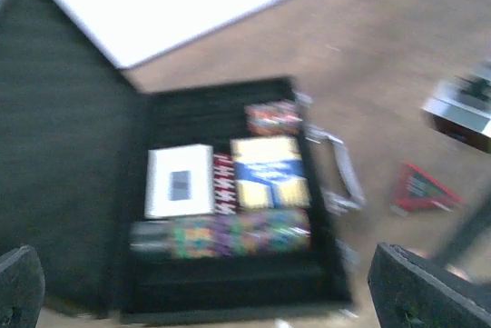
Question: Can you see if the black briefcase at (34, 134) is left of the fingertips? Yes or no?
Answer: Yes.

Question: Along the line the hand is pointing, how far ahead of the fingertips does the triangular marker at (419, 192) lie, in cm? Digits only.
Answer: 23.8

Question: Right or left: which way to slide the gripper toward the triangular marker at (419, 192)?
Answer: right

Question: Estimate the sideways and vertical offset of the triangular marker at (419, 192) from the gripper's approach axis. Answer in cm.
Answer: right: 22.3, down: 13.3

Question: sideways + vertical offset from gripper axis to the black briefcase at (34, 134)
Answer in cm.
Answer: left: 15.4, down: 6.0

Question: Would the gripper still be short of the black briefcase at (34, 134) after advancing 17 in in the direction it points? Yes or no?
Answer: No.

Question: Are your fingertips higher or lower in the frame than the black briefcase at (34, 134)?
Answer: Lower.

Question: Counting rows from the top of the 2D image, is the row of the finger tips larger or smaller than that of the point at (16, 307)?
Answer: Smaller.

